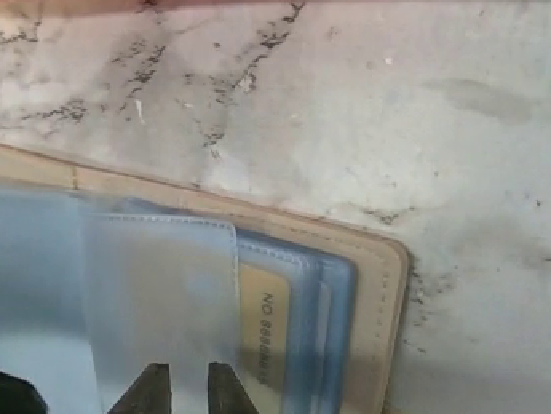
How far off are the gripper fingertips from the tan credit card seen at (264, 290)? Use cm. No need to be exact. Format: JSON
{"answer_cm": 3}
